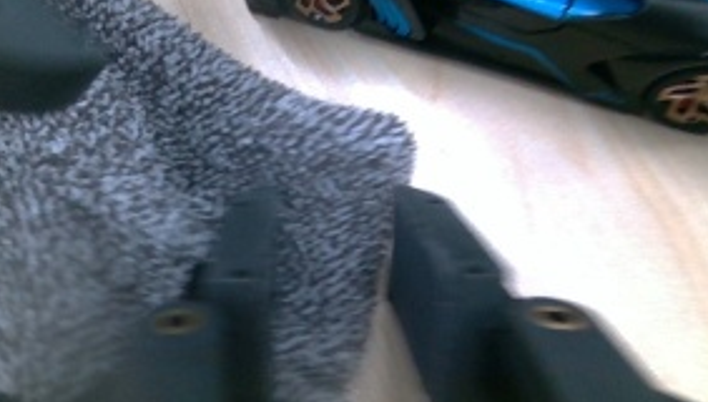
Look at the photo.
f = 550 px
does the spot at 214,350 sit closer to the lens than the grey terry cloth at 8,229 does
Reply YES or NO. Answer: YES
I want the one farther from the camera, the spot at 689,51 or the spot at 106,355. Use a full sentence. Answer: Measured from the camera, the farther of the spot at 689,51 and the spot at 106,355 is the spot at 689,51.
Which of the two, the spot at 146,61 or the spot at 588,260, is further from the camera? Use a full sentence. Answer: Seen from the camera, of the spot at 146,61 and the spot at 588,260 the further one is the spot at 588,260.
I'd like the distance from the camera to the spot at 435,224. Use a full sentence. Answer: The estimated depth of the spot at 435,224 from the camera is 8.6 centimetres.
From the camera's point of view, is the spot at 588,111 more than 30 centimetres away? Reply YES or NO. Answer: NO
